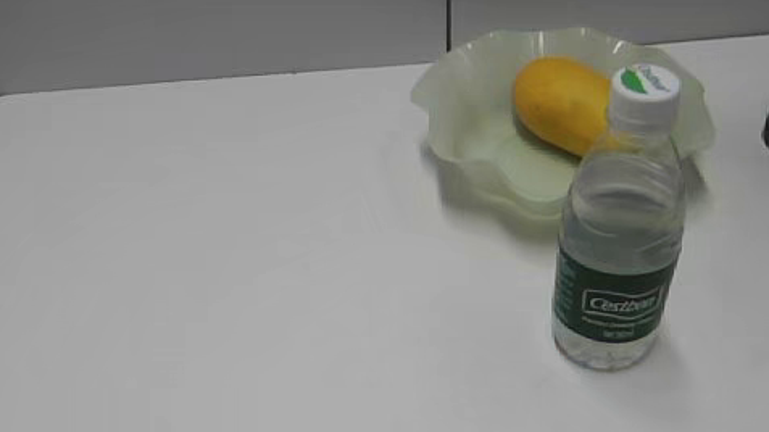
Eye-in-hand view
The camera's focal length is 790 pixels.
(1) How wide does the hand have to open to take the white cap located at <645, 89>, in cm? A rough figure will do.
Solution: About 3 cm.
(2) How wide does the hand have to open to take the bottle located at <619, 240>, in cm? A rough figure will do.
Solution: About 6 cm.
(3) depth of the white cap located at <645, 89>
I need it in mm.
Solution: About 344 mm.
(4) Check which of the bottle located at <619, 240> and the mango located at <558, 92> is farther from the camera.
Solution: The mango.
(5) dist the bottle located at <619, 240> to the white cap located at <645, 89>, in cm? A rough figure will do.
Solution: About 7 cm.
